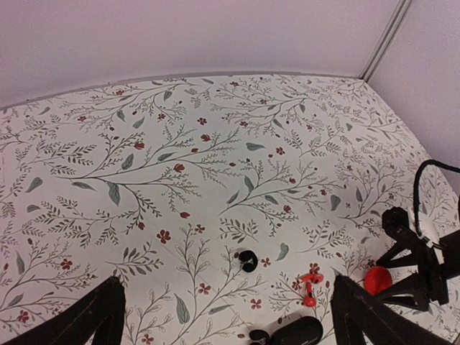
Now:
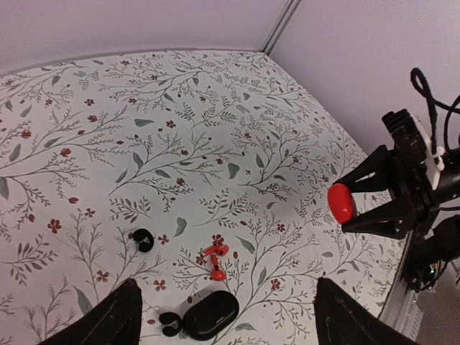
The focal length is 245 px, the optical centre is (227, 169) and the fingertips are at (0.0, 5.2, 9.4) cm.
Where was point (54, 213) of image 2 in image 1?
[164, 225]
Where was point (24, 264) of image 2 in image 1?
[128, 267]
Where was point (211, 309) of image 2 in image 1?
[298, 332]
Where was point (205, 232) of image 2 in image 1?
[304, 259]
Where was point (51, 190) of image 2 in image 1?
[163, 203]
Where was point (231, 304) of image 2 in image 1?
[316, 330]
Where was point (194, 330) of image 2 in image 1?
out of view
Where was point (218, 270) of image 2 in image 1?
[311, 297]
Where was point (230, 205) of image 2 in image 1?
[329, 236]
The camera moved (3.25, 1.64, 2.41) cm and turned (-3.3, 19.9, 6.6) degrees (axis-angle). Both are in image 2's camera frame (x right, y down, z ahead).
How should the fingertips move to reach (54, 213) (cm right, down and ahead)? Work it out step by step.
Same point in image 1: (164, 225)
Lens distortion: too large to triangulate
Estimated depth ≈ 22.9 cm
Right of the camera ≈ -19.8 cm
Down from the camera ≈ 5.1 cm
From the fingertips = (right, down, depth) - fingertips = (-19.8, 5.1, 22.9) - (0.0, 5.2, 9.4) = (-19.8, -0.1, 13.5) cm
Is that point where the fingertips would close? no
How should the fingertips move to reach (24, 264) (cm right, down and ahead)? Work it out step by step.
Same point in image 1: (128, 267)
Lens distortion: too large to triangulate
Estimated depth ≈ 18.2 cm
Right of the camera ≈ -21.4 cm
Down from the camera ≈ 10.0 cm
From the fingertips = (right, down, depth) - fingertips = (-21.4, 10.0, 18.2) - (0.0, 5.2, 9.4) = (-21.4, 4.8, 8.8) cm
Is that point where the fingertips would close? no
